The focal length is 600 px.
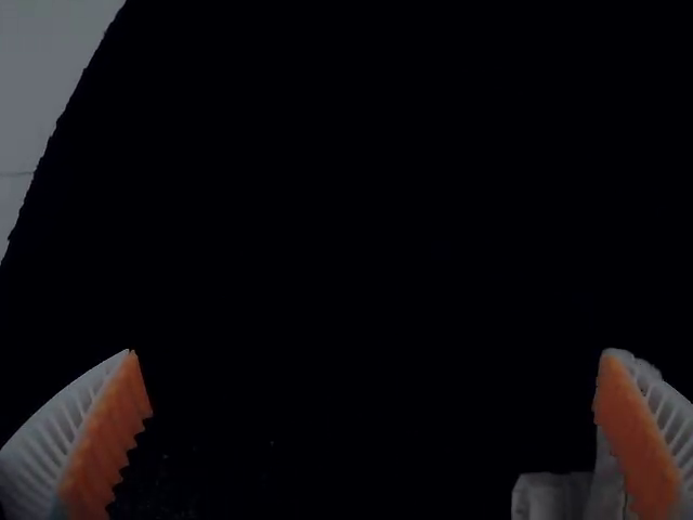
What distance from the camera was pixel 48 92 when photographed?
30.3cm

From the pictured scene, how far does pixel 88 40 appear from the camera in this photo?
1.063 feet

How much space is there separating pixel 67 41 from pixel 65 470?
0.348m

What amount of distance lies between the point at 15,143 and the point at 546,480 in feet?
1.072

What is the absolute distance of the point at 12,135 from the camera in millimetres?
287

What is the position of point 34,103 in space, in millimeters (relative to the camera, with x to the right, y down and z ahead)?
(-215, -105, 299)

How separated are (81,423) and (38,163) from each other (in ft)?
0.806

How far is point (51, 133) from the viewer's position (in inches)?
11.27

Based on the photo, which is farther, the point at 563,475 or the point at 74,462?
the point at 563,475

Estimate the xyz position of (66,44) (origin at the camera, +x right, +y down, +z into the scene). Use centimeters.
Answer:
(-21.2, -15.4, 32.5)

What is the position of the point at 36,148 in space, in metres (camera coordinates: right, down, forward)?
(-0.196, -0.070, 0.282)

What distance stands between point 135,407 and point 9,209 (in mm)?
222

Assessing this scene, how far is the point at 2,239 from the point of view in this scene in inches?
10.04

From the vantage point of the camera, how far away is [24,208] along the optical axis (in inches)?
10.07

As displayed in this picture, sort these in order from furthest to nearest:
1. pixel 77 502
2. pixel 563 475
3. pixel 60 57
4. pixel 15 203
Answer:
pixel 60 57, pixel 15 203, pixel 563 475, pixel 77 502

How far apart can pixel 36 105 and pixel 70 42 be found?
6.0 cm

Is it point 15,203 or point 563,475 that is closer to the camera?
point 563,475

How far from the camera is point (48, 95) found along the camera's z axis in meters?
0.301

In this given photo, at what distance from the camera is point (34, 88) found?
1.003 ft

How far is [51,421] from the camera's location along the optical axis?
90 mm

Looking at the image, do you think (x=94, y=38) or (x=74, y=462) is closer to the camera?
(x=74, y=462)

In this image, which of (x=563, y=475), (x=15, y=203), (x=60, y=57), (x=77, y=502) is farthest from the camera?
(x=60, y=57)

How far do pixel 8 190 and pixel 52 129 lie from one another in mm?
45
